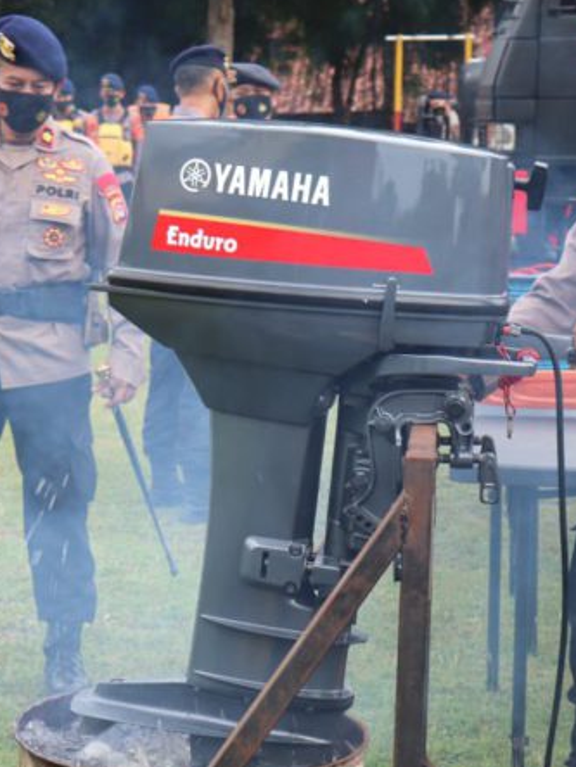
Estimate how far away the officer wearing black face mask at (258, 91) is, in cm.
887.5
